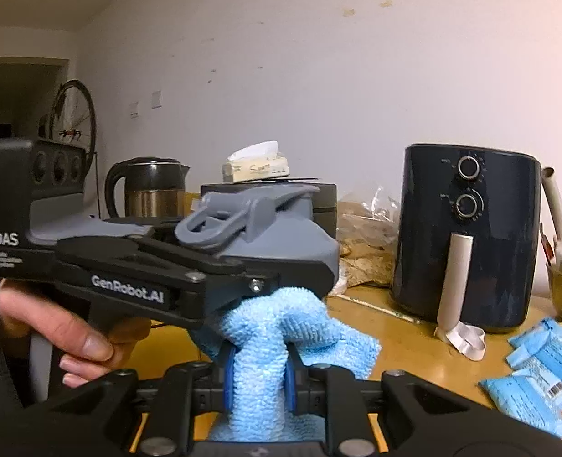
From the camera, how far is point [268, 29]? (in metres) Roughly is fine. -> Roughly 1.18 m.
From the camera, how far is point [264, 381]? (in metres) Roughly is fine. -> Roughly 0.11 m.
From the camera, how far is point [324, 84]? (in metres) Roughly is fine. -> Roughly 1.08 m.
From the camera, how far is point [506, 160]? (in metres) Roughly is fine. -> Roughly 0.43 m.
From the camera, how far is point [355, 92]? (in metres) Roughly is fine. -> Roughly 1.02 m.
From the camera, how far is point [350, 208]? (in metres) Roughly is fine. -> Roughly 0.87 m.
